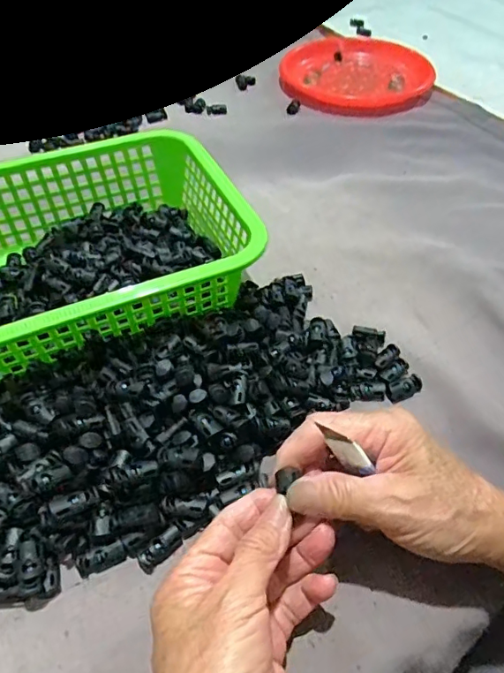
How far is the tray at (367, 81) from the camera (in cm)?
76.0
